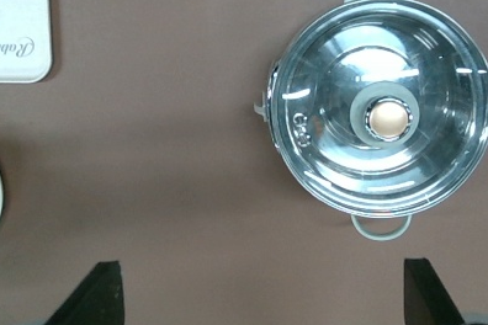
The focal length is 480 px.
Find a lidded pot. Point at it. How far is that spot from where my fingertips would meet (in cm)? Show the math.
Where the fingertips would meet: at (263, 267), depth ≈ 16.4 cm
Lidded pot: at (387, 117), depth ≈ 46.6 cm
Ahead = object depth − fingertip depth = 46.6 − 16.4 = 30.2 cm
Right of the fingertips ≈ 10.1 cm
Down from the fingertips ≈ -3.7 cm
Distance = √(ahead² + right² + down²) = √(30.2² + 10.1² + (-3.7)²) = 32.1 cm
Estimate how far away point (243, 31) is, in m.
0.64
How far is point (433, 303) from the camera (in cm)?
12.0
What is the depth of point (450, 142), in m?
0.56
